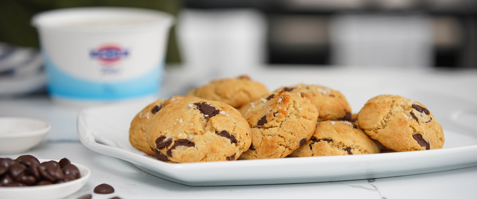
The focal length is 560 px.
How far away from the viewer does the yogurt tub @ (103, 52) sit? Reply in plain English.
The z-distance from the camera to the yogurt tub @ (103, 52) is 487 millimeters.
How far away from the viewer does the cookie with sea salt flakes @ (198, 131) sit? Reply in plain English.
The z-distance from the camera to the cookie with sea salt flakes @ (198, 131) is 340 millimeters.
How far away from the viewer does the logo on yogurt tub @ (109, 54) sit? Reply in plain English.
The z-distance from the camera to the logo on yogurt tub @ (109, 54) is 491 millimeters.
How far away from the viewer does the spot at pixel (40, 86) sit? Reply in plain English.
The z-distance from the camera to the spot at pixel (40, 86) is 544 millimeters.
